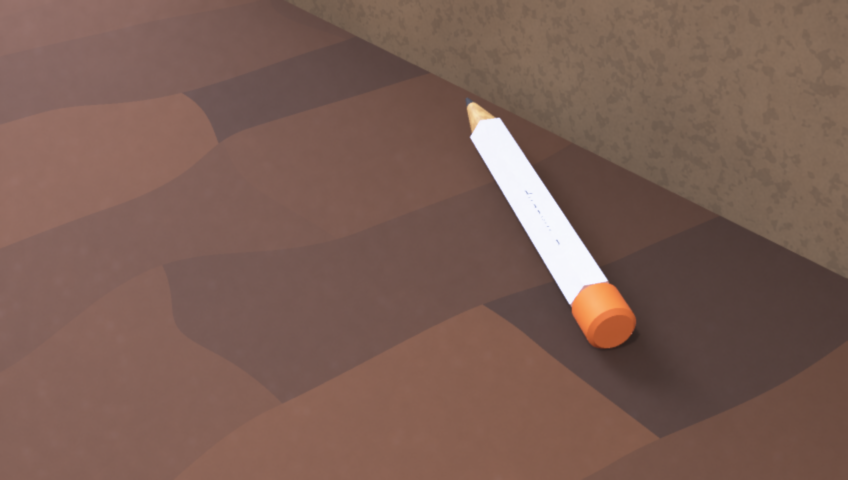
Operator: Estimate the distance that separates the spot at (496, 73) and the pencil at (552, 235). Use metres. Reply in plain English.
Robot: Taking depth into account, the spot at (496, 73) and the pencil at (552, 235) are 0.079 m apart.
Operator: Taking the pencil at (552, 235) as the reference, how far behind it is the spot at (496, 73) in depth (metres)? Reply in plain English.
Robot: How much farther the spot at (496, 73) is than the pencil at (552, 235) from the camera: 0.064 m.
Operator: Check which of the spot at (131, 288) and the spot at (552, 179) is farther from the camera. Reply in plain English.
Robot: Comparing how far the spot at (131, 288) and the spot at (552, 179) are from the camera, the farther is the spot at (552, 179).
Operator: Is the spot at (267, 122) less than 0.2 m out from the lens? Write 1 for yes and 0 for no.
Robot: 0
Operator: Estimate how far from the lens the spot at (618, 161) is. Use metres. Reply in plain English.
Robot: From where the picture was taken, the spot at (618, 161) is about 0.259 m away.
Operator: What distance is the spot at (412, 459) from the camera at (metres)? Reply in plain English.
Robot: Along the camera's viewing axis, the spot at (412, 459) is 0.179 m out.
